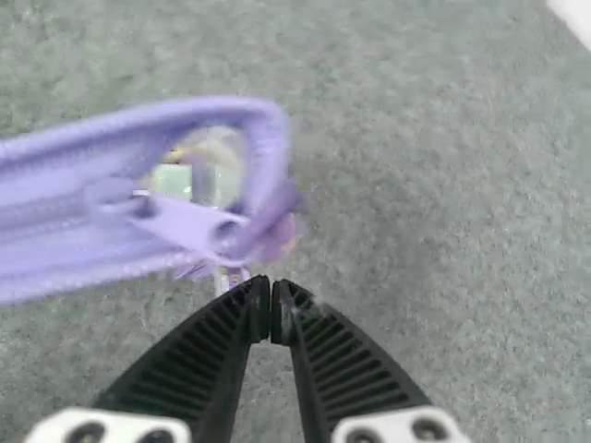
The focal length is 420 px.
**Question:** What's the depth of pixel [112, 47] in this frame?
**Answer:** 26.5 cm

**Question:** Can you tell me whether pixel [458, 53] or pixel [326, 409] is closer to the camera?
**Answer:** pixel [326, 409]

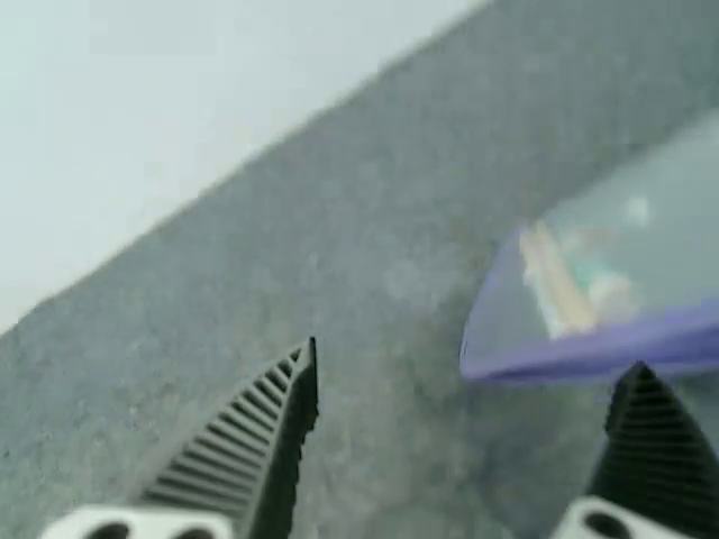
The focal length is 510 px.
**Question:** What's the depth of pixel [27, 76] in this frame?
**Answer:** 37.3 cm

